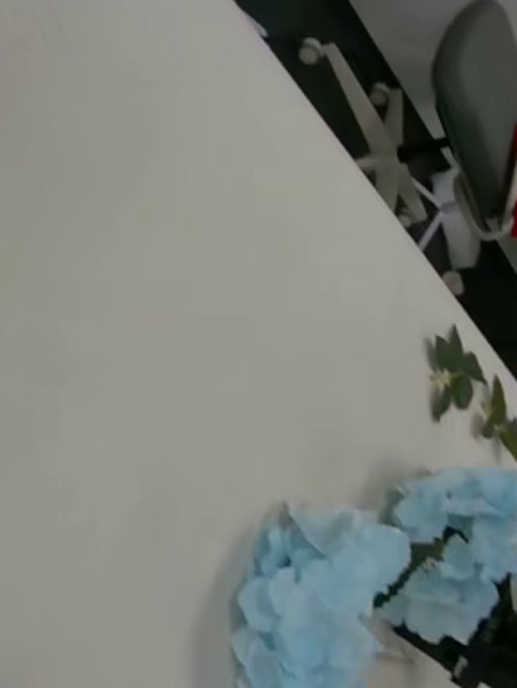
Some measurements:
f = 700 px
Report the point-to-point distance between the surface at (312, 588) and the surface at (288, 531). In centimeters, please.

5.5 centimeters

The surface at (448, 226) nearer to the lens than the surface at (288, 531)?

nope

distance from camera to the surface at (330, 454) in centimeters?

57.8 centimeters

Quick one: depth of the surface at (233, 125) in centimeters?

51.9 centimeters

